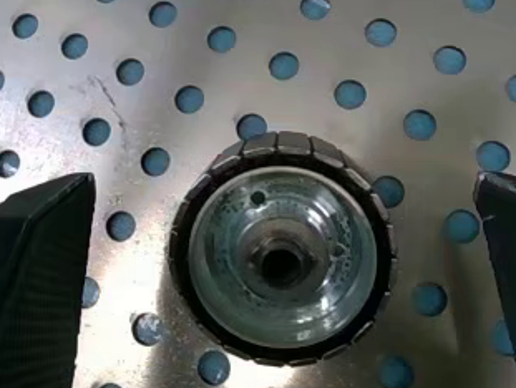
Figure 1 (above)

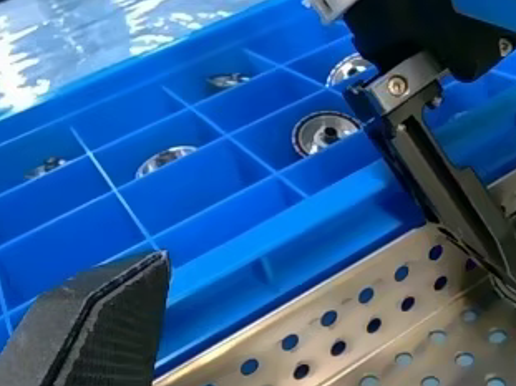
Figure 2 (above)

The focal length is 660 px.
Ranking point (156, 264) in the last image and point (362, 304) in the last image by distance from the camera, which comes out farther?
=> point (362, 304) in the last image
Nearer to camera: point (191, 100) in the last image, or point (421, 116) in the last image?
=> point (421, 116) in the last image
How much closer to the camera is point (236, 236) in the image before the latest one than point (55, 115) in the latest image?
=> 10 inches
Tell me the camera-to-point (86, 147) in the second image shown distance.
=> about 14 inches
